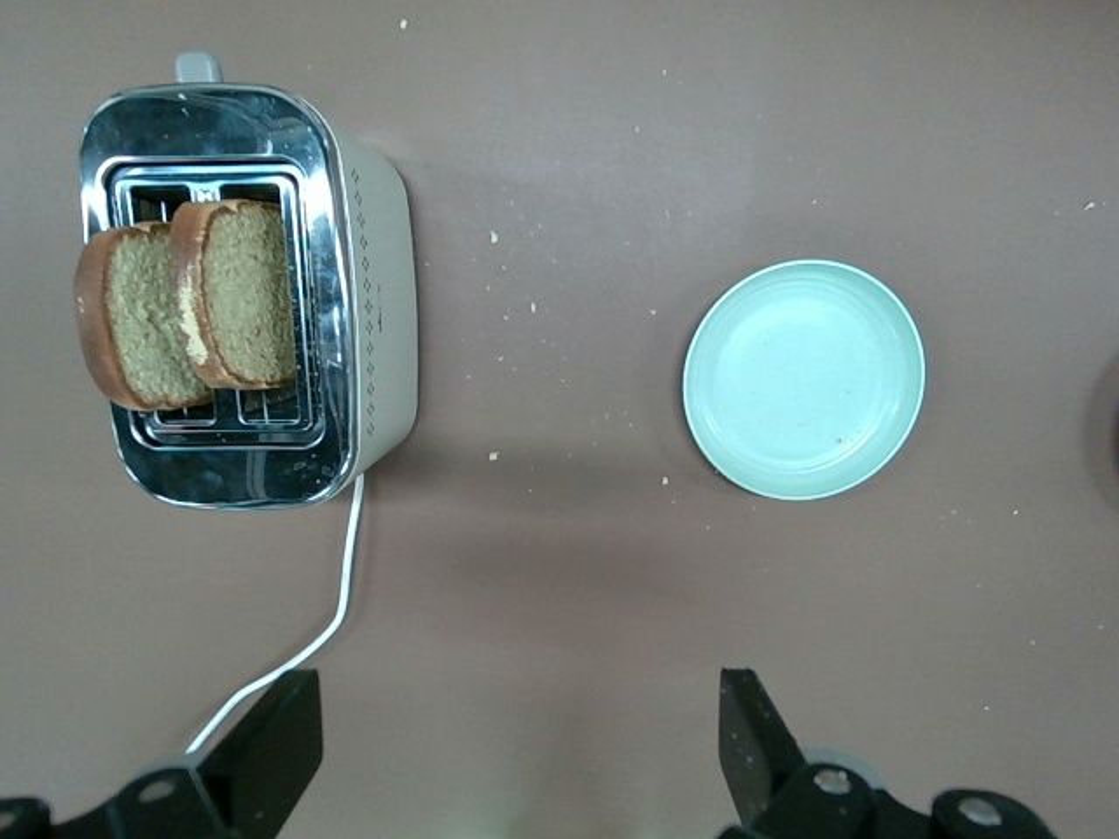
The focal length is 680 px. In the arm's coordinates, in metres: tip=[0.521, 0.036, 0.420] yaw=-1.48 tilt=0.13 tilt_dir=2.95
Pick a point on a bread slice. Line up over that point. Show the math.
Bread slice: pixel (137, 362)
Where the gripper would land: (570, 396)
Offset right in the image ≈ -0.229 m
Offset up in the image ≈ 0.057 m
Image right, in the arm's axes = (cos(yaw), sin(yaw)) = (cos(-1.48), sin(-1.48)) = (0.091, -0.996)
Image up, in the arm's axes = (-sin(yaw), cos(yaw)) = (0.996, 0.091)
Move = offset right × image right + offset up × image up = -0.229 × (0.091, -0.996) + 0.057 × (0.996, 0.091) = (0.036, 0.233) m
Goal = tip + move = (0.521, 0.036) + (0.036, 0.233) = (0.557, 0.269) m
Distance to move = √(0.036² + 0.233²) = 0.236 m
Already lined up (within 0.02 m)? 0.236 ≥ 0.02, so no
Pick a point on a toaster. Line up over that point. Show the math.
Toaster: pixel (200, 138)
Where the gripper would land: (570, 396)
Offset right in the image ≈ -0.198 m
Offset up in the image ≈ 0.177 m
Image right, in the arm's axes = (cos(yaw), sin(yaw)) = (cos(-1.48), sin(-1.48)) = (0.091, -0.996)
Image up, in the arm's axes = (-sin(yaw), cos(yaw)) = (0.996, 0.091)
Move = offset right × image right + offset up × image up = -0.198 × (0.091, -0.996) + 0.177 × (0.996, 0.091) = (0.158, 0.213) m
Goal = tip + move = (0.521, 0.036) + (0.158, 0.213) = (0.679, 0.249) m
Distance to move = √(0.158² + 0.213²) = 0.265 m
Already lined up (within 0.02 m)? 0.265 ≥ 0.02, so no
